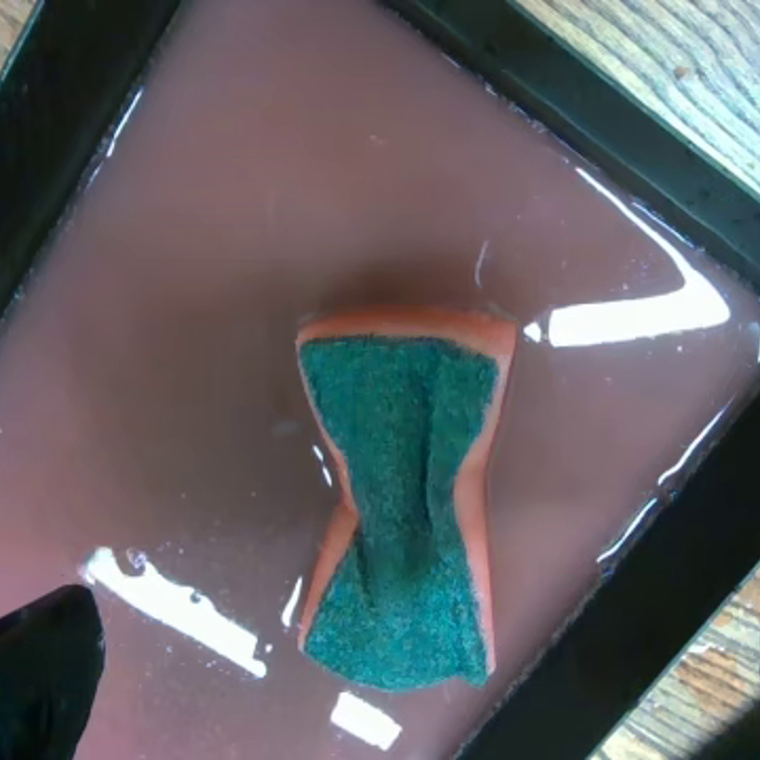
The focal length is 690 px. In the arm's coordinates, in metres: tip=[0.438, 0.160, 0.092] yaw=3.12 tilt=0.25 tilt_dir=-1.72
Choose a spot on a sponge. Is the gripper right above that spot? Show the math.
Sponge: at (400, 507)
Where the gripper would land: (422, 468)
Gap right in the picture ≈ -0.005 m
Gap up in the picture ≈ -0.010 m
Picture right, in the arm's axes = (cos(yaw), sin(yaw)) = (cos(3.12), sin(3.12)) = (-1.000, 0.022)
Picture up, in the arm's axes = (-sin(yaw), cos(yaw)) = (-0.022, -1.000)
Move = gap right × picture right + gap up × picture up = -0.005 × (-1.000, 0.022) + (-0.010) × (-0.022, -1.000) = (0.005, 0.010) m
Goal = tip + move = (0.438, 0.160) + (0.005, 0.010) = (0.443, 0.170) m
Length of the move = √(0.005² + 0.010²) = 0.011 m
Lined up (within 0.02 m)? 0.011 < 0.02, so yes
